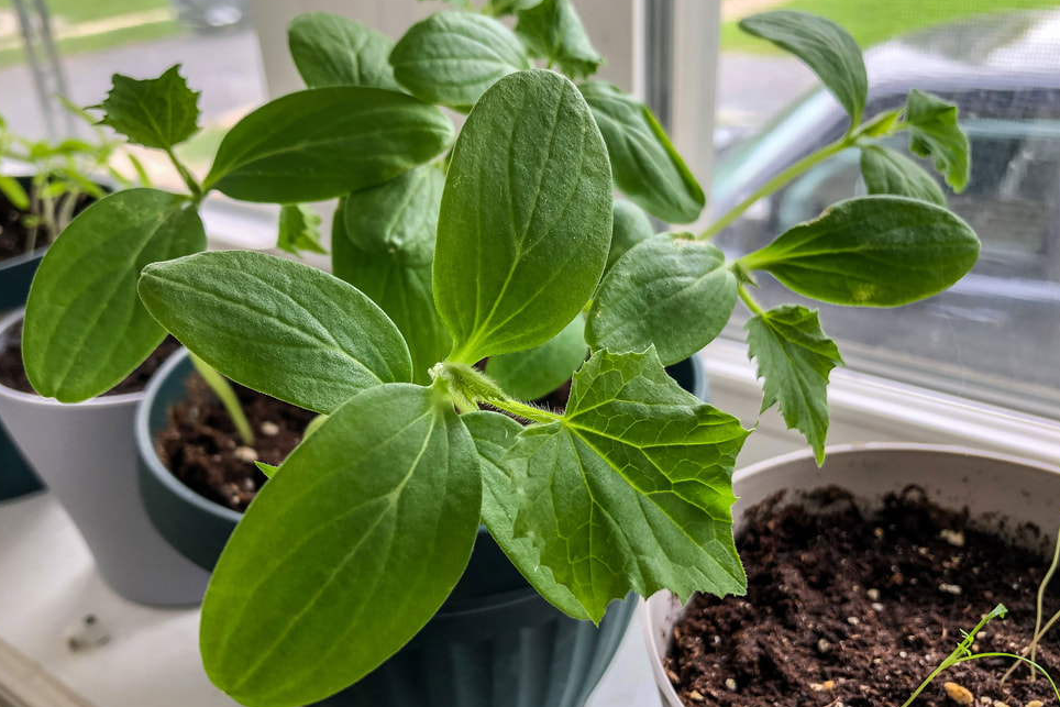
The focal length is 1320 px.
**Question:** Which of the small seedling in pot at (941, 667) and the white plastic pot at (92, 479) is at the front, depth-wise?
**Answer:** small seedling in pot

**Question:** Jaw opening for the green leaf at (343, 551), in m? Just the number.
**Answer:** 0.037

**Question:** The ribbed plastic pot at (451, 662) from the white plastic pot at (92, 479), distance, in m? Just the number.
**Answer:** 0.160

**Question:** Tell me which of the ribbed plastic pot at (451, 662) and the green leaf at (343, 551) is more distant from the lens.
**Answer:** ribbed plastic pot

**Question:** Straight-line distance, the green leaf at (343, 551) to the small seedling in pot at (941, 667), in m? Just the number.
**Answer:** 0.136

